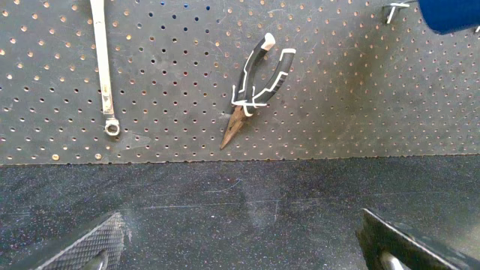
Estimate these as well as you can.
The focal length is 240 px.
In 3D, how far are the fingertips from the pliers? Measure in cm.
Answer: Approximately 24.0 centimeters
alignment move for the blue tape roll? Measure in cm.
Answer: 19.2 centimeters to the right / 7.4 centimeters up
Give me the side offset to the pegboard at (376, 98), measured from the fingertips. Measure in cm.
Answer: 20.1 centimeters to the right
What is the depth gap between the gripper fingertips and the pegboard, along the approach direction only? Measure in cm.
Answer: Approximately 30.7 centimeters
